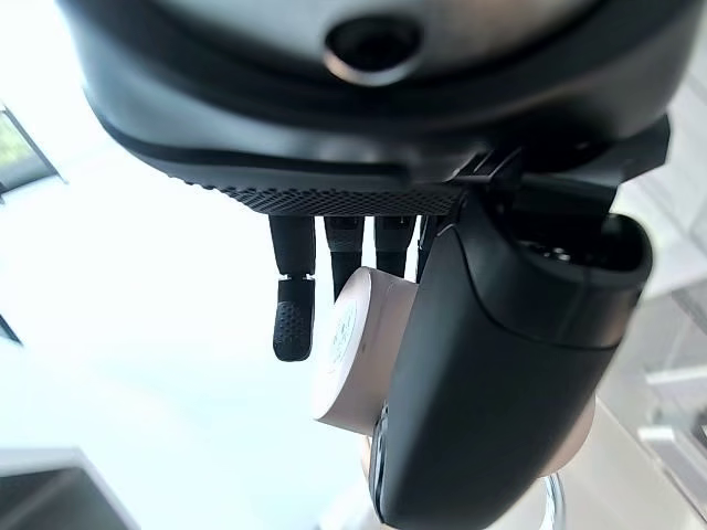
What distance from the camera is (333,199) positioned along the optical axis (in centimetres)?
8.5

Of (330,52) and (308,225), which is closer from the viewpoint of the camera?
(330,52)

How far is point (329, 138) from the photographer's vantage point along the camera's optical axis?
2.06 inches

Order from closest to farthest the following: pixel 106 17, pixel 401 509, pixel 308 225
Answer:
pixel 106 17 < pixel 401 509 < pixel 308 225

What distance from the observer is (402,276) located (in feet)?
0.60

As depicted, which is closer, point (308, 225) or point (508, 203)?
point (508, 203)

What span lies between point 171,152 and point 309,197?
0.03 meters

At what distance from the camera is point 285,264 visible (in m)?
0.15

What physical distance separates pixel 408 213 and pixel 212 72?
62 millimetres

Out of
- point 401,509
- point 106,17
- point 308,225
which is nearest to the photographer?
point 106,17

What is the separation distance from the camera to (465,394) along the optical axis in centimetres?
6.6

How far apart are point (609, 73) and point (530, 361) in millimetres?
44

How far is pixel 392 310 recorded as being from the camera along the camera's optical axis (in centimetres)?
11.5

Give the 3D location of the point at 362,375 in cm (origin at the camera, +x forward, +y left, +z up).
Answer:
(11.3, 0.2, -3.2)

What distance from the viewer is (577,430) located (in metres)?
0.10

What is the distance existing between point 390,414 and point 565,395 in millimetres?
41

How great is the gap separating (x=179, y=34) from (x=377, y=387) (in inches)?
3.97

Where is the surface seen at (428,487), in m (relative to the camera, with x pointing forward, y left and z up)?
(0.081, -0.014, -0.051)

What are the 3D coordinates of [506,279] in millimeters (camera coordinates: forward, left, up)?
(54, -22, 0)

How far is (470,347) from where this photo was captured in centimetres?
6.2

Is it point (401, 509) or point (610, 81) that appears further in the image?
point (401, 509)

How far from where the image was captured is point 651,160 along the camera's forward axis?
0.05 metres

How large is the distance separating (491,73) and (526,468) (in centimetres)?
7.5
